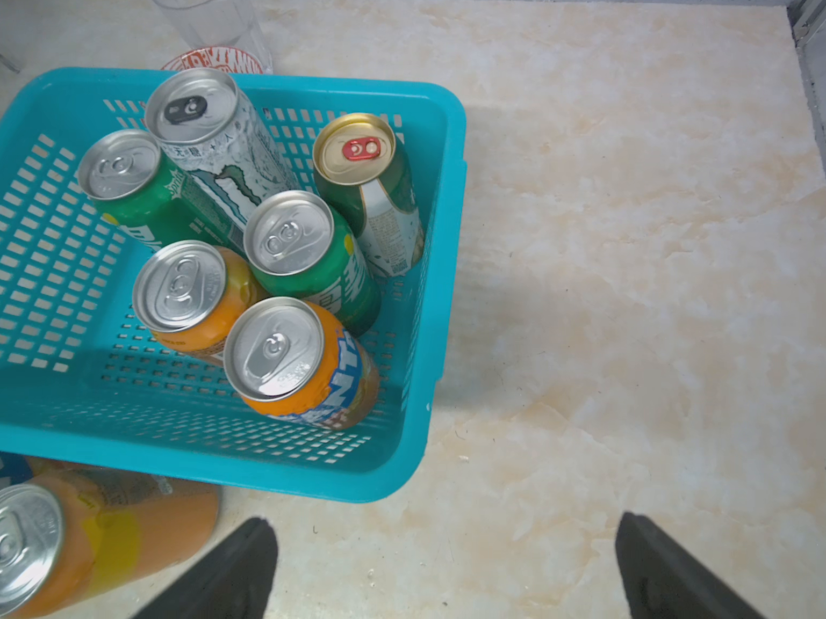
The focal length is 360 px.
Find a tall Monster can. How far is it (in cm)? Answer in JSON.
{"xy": [205, 125], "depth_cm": 19.8}
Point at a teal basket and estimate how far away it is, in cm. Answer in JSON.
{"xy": [58, 383], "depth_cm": 28.8}
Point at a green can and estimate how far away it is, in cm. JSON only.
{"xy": [306, 257], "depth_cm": 20.6}
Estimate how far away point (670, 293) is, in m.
0.306
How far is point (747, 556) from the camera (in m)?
0.247
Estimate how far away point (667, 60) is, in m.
0.386
